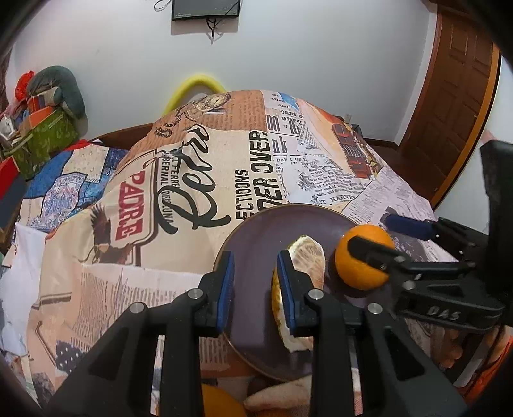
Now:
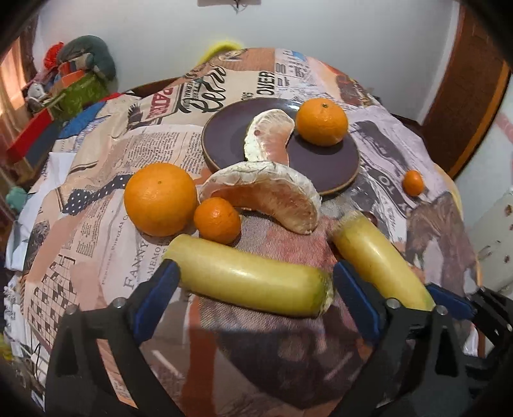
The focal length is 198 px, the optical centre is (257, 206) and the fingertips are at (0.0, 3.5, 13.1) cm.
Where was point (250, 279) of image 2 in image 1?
out of view
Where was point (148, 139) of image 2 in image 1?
[133, 301]
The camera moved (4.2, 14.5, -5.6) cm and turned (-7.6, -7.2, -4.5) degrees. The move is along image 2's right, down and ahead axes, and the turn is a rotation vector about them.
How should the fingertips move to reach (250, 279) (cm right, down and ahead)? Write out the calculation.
In image 1: out of view, so can't triangulate
Depth by eye ≈ 11.1 cm
Right of the camera ≈ -0.4 cm
Down from the camera ≈ 4.3 cm
Offset = (right, down, depth) - fingertips = (-0.4, 4.3, 11.1) - (0.0, 3.5, 13.1) = (-0.4, 0.8, -2.0) cm
If I closed now, would that point be between the fingertips? yes
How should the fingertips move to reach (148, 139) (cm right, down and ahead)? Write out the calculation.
In image 1: (133, 301)
Lens distortion: too large to triangulate
Depth by eye ≈ 21.7 cm
Right of the camera ≈ -14.0 cm
Down from the camera ≈ -8.8 cm
Offset = (right, down, depth) - fingertips = (-14.0, -8.8, 21.7) - (0.0, 3.5, 13.1) = (-14.0, -12.3, 8.6) cm
If I closed now, would that point be between the fingertips? no
